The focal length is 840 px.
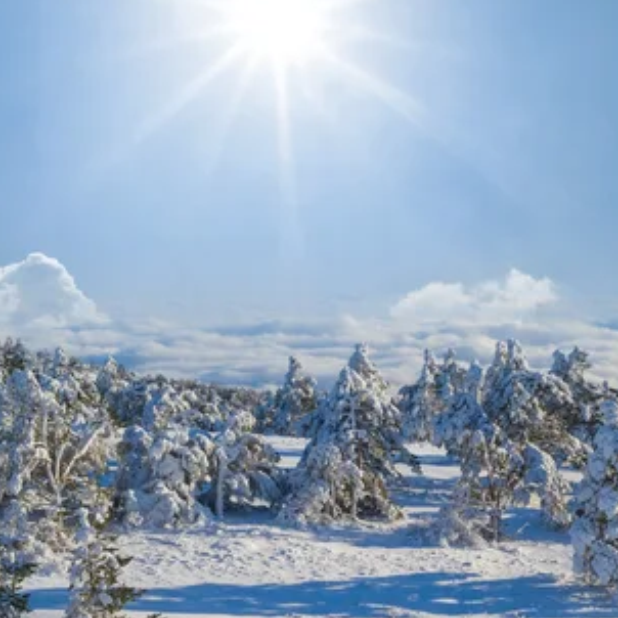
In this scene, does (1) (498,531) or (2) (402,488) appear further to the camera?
(2) (402,488)

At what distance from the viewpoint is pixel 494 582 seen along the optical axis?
26.1m

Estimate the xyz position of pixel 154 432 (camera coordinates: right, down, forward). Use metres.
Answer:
(-6.15, 5.12, 34.78)

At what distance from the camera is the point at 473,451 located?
31619 millimetres

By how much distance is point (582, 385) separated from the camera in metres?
45.7

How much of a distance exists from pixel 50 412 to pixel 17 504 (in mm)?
3412

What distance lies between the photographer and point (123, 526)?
3156 centimetres

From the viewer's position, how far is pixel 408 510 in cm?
3677

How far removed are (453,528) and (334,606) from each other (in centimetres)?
844

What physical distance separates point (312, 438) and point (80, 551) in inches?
724

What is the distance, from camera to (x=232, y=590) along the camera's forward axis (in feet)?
81.3

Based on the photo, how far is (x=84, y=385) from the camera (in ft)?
143

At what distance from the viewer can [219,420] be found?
40532 millimetres

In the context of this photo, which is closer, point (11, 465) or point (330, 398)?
point (11, 465)

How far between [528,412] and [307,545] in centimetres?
1156

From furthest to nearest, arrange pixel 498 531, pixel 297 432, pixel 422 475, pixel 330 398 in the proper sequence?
1. pixel 297 432
2. pixel 422 475
3. pixel 330 398
4. pixel 498 531

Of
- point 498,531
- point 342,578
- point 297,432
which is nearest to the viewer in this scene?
point 342,578

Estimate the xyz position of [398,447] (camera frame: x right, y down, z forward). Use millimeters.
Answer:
(3989, 6280, 37255)

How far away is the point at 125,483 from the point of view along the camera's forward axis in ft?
113

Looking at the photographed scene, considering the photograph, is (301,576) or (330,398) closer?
(301,576)

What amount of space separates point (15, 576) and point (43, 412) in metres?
14.8

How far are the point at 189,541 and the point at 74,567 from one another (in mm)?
12817

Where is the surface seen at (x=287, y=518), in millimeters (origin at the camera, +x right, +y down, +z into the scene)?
(-864, 8541, 33714)
